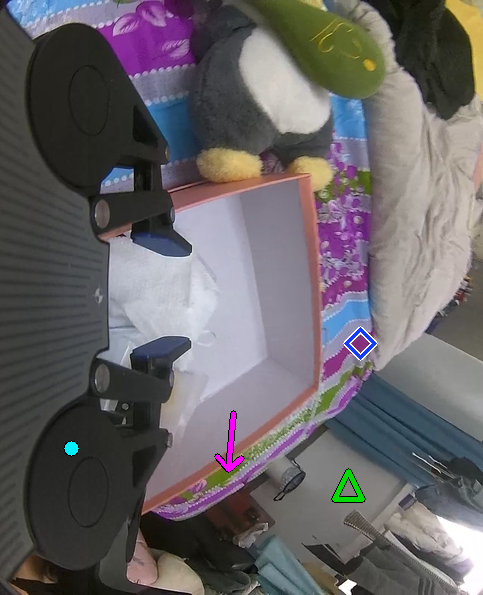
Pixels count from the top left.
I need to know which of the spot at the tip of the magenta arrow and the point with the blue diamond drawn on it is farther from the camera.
The point with the blue diamond drawn on it
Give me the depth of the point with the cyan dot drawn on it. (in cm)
4.4 centimetres
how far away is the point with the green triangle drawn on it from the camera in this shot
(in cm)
167.3 centimetres
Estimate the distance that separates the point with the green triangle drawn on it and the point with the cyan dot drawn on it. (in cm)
229.1 centimetres
